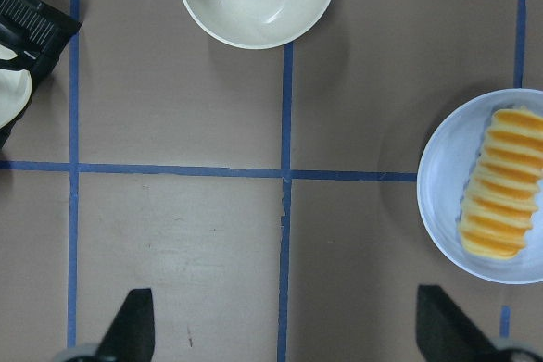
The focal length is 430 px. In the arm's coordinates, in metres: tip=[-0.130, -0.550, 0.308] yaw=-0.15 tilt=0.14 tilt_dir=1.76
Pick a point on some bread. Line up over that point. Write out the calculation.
Bread: pixel (498, 205)
Going straight down, the gripper lands at: (276, 197)
Offset right in the picture ~ 0.220 m
Offset up in the picture ~ -0.007 m
Picture right, in the arm's axes = (cos(yaw), sin(yaw)) = (cos(-0.15), sin(-0.15)) = (0.989, -0.149)
Picture up, in the arm's axes = (-sin(yaw), cos(yaw)) = (0.149, 0.989)
Move = offset right * picture right + offset up * picture up = 0.220 * (0.989, -0.149) + (-0.007) * (0.149, 0.989) = (0.217, -0.040) m
Goal = tip + move = (-0.130, -0.550) + (0.217, -0.040) = (0.087, -0.590) m
Distance to move = sqrt(0.217**2 + (-0.040)**2) = 0.221 m
Lined up before moving (within 0.02 m)? 0.221 >= 0.02, so no
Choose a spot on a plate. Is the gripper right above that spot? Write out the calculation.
Plate: pixel (448, 157)
Going straight down, the gripper lands at: (276, 197)
Offset right in the picture ~ 0.186 m
Offset up in the picture ~ 0.039 m
Picture right, in the arm's axes = (cos(yaw), sin(yaw)) = (cos(-0.15), sin(-0.15)) = (0.989, -0.149)
Picture up, in the arm's axes = (-sin(yaw), cos(yaw)) = (0.149, 0.989)
Move = offset right * picture right + offset up * picture up = 0.186 * (0.989, -0.149) + 0.039 * (0.149, 0.989) = (0.190, 0.011) m
Goal = tip + move = (-0.130, -0.550) + (0.190, 0.011) = (0.060, -0.539) m
Distance to move = sqrt(0.190**2 + 0.011**2) = 0.190 m
Lined up (within 0.02 m)? 0.190 >= 0.02, so no
